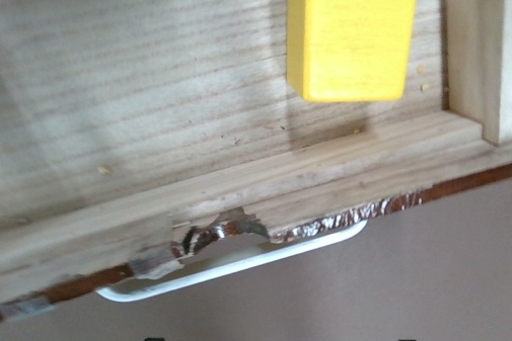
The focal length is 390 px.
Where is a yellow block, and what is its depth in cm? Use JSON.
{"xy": [350, 39], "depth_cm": 17.1}
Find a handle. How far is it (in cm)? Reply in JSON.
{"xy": [230, 269], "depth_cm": 23.9}
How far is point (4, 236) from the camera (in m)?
0.217
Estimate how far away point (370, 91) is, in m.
0.183
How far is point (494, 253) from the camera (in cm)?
43.2
